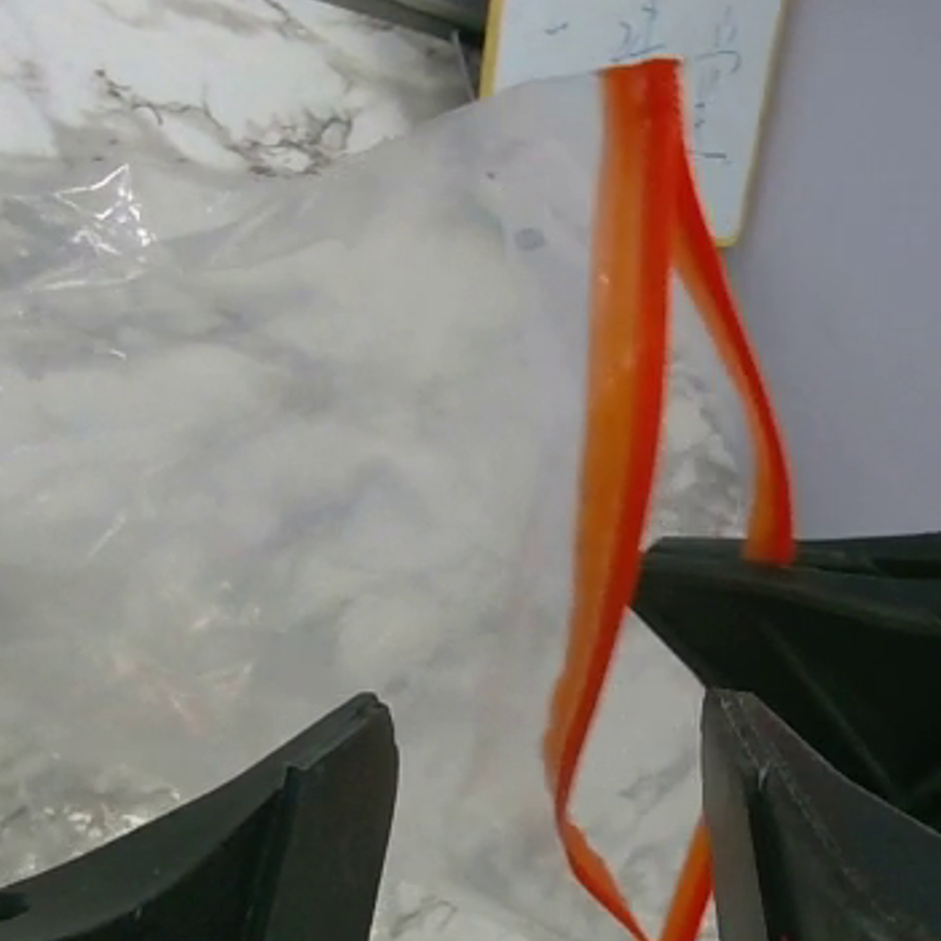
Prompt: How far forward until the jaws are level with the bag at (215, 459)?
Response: Roughly 10.7 inches.

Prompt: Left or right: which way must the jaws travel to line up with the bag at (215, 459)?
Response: Left.

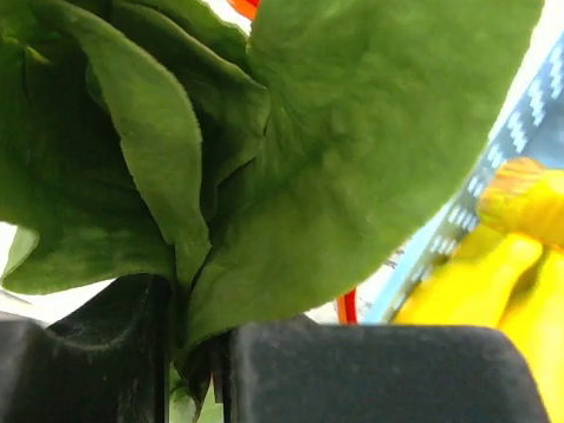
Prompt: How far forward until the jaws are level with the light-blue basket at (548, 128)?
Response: Roughly 3.5 inches.

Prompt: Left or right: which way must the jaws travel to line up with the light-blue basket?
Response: Right.

